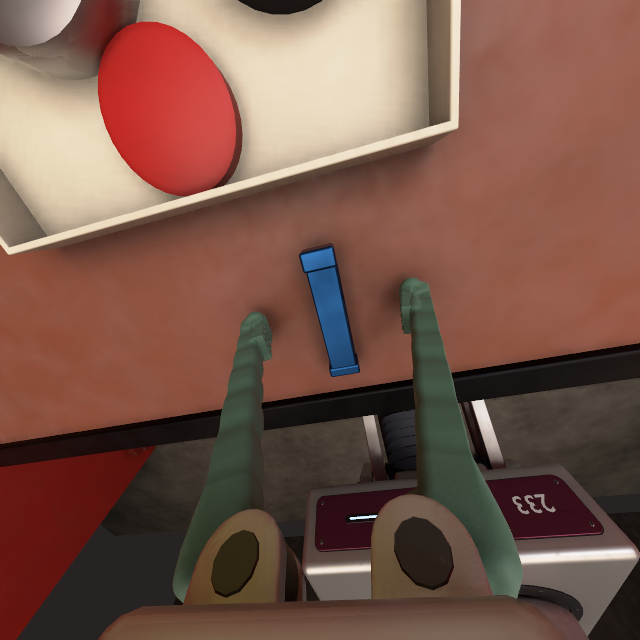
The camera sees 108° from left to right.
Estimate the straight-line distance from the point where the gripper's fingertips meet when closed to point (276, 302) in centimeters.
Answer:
4.3

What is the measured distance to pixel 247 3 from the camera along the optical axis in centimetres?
10.7

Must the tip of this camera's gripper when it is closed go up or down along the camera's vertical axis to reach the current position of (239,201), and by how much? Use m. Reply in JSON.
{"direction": "up", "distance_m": 0.068}

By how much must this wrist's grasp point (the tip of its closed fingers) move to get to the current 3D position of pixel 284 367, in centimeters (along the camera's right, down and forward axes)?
(-4.0, 4.9, 3.1)

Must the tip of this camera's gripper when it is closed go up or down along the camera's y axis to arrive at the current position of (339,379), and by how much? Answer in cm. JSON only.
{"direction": "down", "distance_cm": 6.1}

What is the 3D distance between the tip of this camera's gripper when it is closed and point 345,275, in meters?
0.027

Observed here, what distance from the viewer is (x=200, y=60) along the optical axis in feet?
0.355

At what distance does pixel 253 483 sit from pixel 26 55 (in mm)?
204

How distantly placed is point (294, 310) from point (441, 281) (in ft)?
0.359

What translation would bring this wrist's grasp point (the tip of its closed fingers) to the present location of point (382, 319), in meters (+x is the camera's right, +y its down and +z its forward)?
(0.040, 0.007, 0.007)

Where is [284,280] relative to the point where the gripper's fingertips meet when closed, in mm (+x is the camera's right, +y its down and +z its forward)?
(-35, -21, -4)

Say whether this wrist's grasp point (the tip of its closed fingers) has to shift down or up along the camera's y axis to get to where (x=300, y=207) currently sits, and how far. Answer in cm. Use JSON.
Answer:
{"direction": "up", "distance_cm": 6.4}

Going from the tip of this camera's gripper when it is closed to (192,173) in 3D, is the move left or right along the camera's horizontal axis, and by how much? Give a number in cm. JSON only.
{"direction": "left", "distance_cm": 8.0}

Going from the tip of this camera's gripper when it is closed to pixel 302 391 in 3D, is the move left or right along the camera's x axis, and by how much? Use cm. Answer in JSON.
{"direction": "left", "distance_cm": 2.5}

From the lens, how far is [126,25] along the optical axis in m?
0.109

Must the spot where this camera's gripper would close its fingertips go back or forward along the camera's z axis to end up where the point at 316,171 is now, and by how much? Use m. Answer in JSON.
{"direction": "back", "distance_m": 0.051}

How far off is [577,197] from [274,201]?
7.27 inches

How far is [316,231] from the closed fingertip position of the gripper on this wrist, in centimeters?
5.6

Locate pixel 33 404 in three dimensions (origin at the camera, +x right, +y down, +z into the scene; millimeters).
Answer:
(-293, 87, 237)

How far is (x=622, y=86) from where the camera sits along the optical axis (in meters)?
0.118
